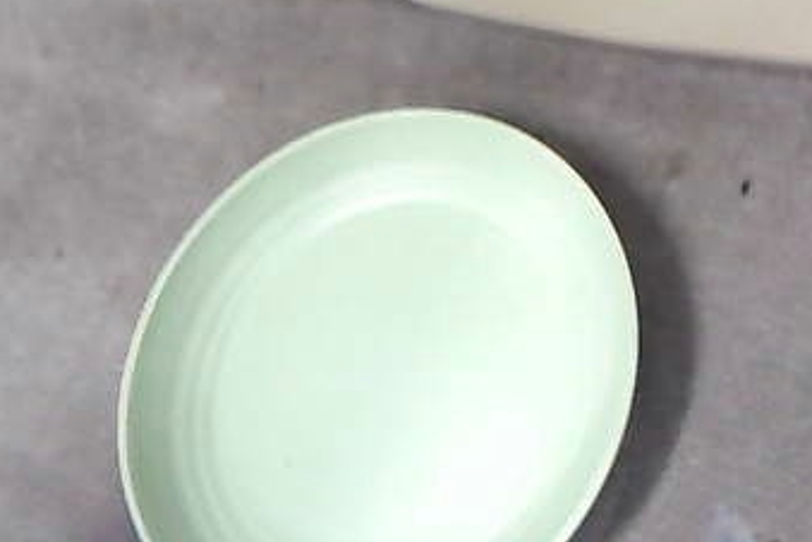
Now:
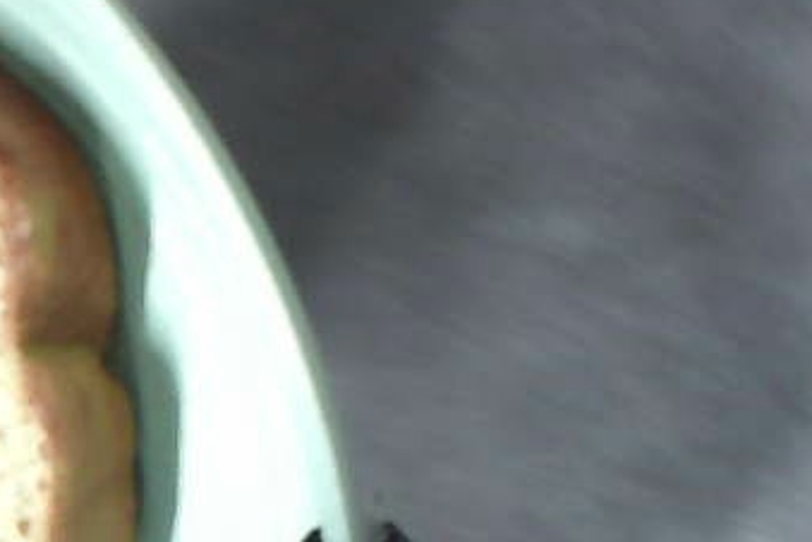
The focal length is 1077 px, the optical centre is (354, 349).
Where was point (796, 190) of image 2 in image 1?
[651, 203]
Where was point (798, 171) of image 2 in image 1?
[652, 193]
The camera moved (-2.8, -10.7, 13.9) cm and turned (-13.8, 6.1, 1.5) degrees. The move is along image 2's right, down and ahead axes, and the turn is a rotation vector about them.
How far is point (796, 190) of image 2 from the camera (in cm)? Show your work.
In image 1: (651, 203)
Lens distortion: small
Without the rotation = (651, 203) rotated by (13.8, -6.1, -1.5) degrees = (538, -76)
Parallax in y = -76 - 190 = -266 px
Pixels from centre = -76 - 349 = -425 px
Depth = (focal length * move down - pixels from centre * move ahead) / parallax = (1077 * (-10.7) - (-425) * 13.9) / (-266) = (-11523.9 - (-5907.5)) / (-266) = -5616.4 / (-266) = 21.1 cm
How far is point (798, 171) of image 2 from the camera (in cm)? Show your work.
In image 1: (652, 193)
Lens distortion: small
Without the rotation = (652, 193) rotated by (13.8, -6.1, -1.5) degrees = (539, -87)
Parallax in x = 539 - 798 = -259 px
Pixels from centre = 539 - 354 = 185 px
Depth = (focal length * move right - pixels from centre * move ahead) / parallax = (1077 * (-2.8) - 185 * 13.9) / (-259) = (-3015.6 - 2571.5) / (-259) = -5587.1 / (-259) = 21.6 cm
